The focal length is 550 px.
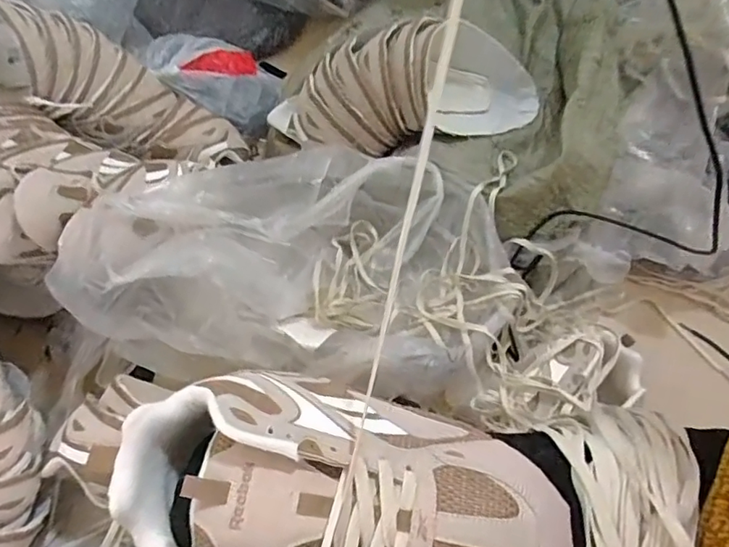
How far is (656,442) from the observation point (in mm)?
349

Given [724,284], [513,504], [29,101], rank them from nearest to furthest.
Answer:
[513,504] < [29,101] < [724,284]

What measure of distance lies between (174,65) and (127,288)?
0.498m

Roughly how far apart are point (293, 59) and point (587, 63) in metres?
0.541

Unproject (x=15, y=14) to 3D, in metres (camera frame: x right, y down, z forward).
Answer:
(-0.456, -0.338, 0.714)

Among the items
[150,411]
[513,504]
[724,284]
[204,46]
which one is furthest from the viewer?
[204,46]

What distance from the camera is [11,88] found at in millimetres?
766

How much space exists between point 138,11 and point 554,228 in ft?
2.783

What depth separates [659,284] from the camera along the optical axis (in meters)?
0.821

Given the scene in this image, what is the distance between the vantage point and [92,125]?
77.5 cm

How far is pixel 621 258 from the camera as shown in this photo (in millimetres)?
750

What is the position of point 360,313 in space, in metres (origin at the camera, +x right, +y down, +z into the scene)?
(-0.005, 0.053, 0.721)

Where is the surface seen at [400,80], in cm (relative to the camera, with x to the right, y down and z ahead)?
(5.1, -27.3, 77.7)

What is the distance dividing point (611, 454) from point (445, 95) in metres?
0.666

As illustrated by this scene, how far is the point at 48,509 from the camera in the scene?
23.62 inches

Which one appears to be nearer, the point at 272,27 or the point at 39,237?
the point at 39,237

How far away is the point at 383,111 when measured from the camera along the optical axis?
77.2 centimetres

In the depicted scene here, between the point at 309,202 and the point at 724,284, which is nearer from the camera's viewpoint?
the point at 309,202

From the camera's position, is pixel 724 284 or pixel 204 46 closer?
pixel 724 284

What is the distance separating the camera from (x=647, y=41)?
87.2cm

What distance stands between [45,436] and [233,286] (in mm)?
292

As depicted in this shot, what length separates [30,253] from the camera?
25.81 inches

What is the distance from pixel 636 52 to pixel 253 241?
67.8 centimetres
